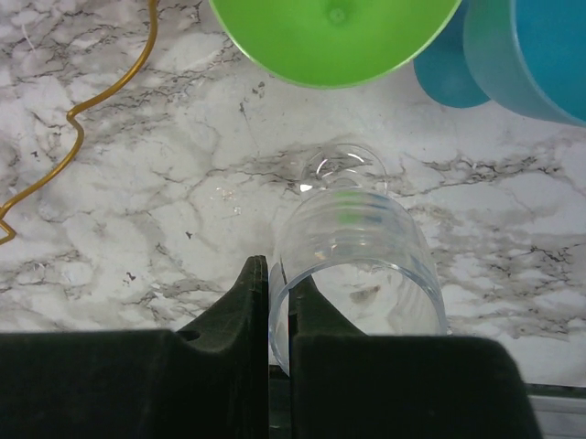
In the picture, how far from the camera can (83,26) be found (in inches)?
10.82

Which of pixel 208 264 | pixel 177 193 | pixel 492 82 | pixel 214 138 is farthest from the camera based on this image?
pixel 208 264

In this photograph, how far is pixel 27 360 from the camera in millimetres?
33

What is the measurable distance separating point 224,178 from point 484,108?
0.209 metres

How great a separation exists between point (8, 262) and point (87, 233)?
10.0 centimetres

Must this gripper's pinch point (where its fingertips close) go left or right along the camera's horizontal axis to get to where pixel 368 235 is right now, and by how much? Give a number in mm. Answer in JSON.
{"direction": "right", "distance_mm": 29}

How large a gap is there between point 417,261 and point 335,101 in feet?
0.619

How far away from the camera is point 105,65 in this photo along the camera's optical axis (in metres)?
0.283

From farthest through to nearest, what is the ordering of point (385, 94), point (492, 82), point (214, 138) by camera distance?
1. point (214, 138)
2. point (385, 94)
3. point (492, 82)

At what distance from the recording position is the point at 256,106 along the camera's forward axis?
0.281 meters

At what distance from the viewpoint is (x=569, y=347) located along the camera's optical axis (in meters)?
0.321

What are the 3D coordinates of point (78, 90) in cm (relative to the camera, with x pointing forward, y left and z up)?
(29.2, 17.9, 10.9)

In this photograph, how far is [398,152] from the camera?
28.1 centimetres

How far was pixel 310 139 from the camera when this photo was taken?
285mm

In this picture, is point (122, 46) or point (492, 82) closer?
point (492, 82)

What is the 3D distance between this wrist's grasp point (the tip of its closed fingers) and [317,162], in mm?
158

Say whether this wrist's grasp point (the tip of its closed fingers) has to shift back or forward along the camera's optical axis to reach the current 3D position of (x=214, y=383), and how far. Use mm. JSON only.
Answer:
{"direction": "back", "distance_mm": 98}

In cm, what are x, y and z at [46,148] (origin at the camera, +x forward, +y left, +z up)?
(31.2, 22.0, 6.5)

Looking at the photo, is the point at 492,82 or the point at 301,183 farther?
the point at 301,183

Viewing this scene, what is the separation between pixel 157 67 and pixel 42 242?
0.210 m

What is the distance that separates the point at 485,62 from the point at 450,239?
0.190 meters

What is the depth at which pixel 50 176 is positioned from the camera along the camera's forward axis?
0.302m

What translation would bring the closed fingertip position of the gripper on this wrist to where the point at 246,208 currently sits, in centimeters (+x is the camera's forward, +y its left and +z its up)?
(16.1, 3.6, 3.2)

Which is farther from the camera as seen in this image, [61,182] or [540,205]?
[61,182]

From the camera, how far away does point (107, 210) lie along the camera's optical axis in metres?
0.326

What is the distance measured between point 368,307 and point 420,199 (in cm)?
17.7

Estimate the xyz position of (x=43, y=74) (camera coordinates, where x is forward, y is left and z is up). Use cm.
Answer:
(29.1, 20.7, 12.1)
